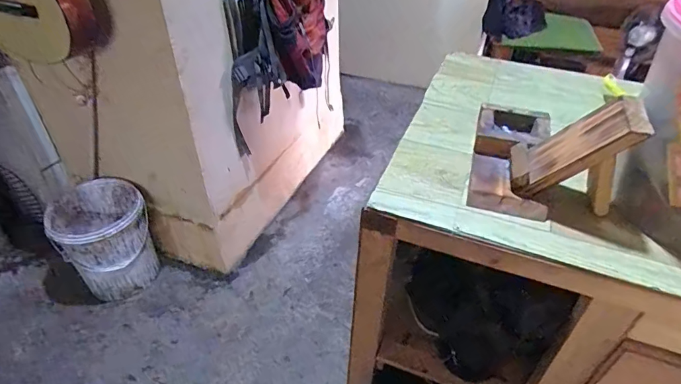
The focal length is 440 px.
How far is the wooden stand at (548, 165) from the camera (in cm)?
57.9
